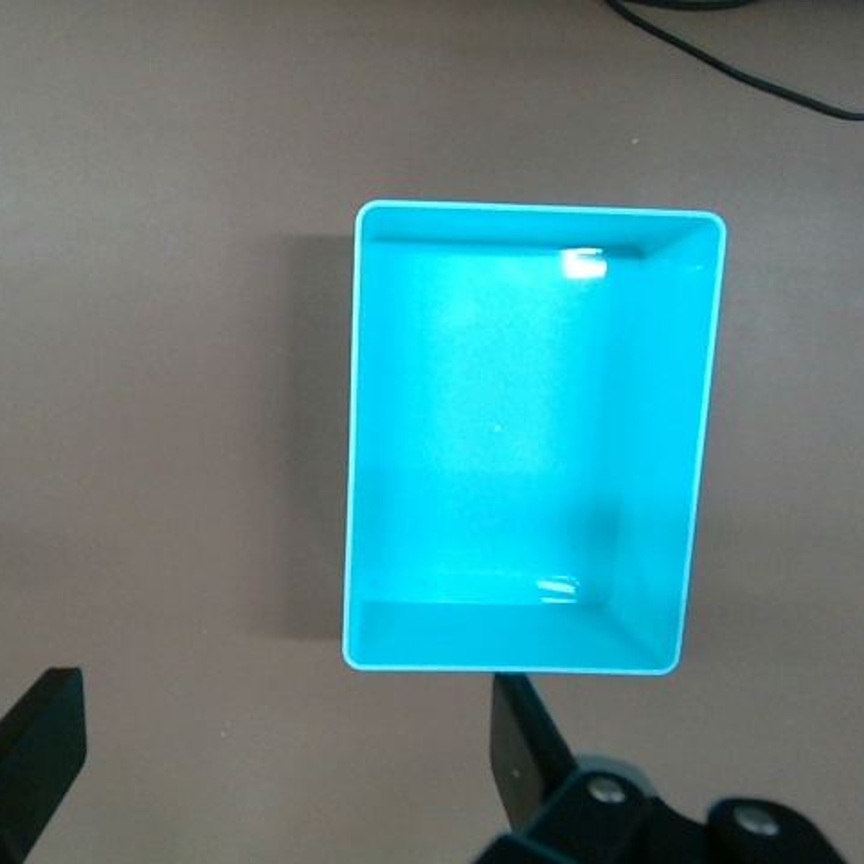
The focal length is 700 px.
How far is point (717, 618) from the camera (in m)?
0.582
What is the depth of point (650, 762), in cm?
60.5
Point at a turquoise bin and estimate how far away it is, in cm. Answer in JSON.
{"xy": [535, 342], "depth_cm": 54.3}
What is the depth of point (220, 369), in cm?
54.5
